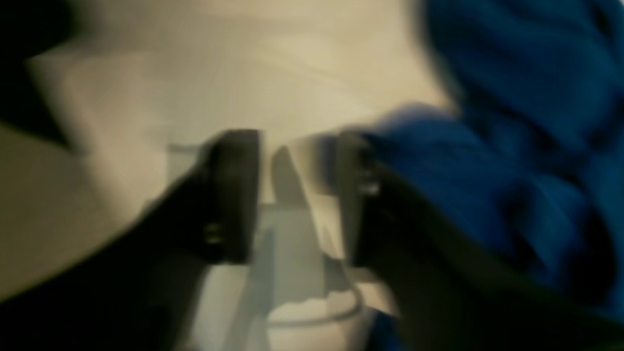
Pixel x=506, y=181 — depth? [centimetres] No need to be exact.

16 cm from the camera.

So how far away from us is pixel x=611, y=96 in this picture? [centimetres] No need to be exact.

17 cm, roughly.

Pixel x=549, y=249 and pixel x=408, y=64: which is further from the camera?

Probably pixel x=408, y=64.

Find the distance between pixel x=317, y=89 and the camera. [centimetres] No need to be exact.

18 cm or so.

